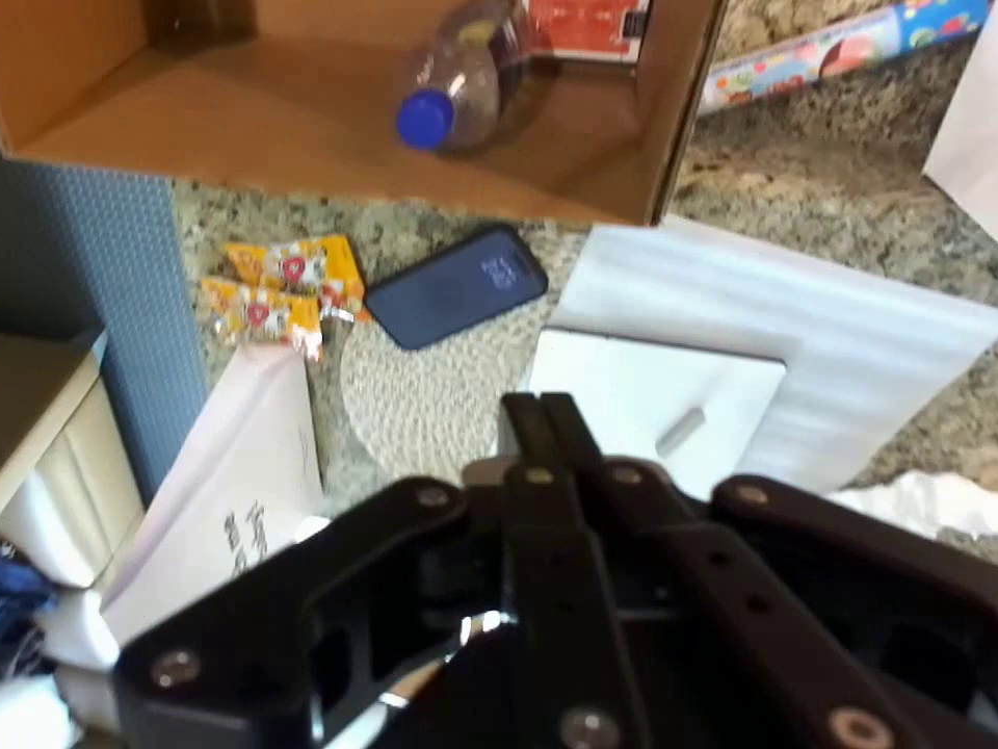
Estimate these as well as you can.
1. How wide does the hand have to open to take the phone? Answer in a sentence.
Side to side, the width of the phone is about 2.9 inches.
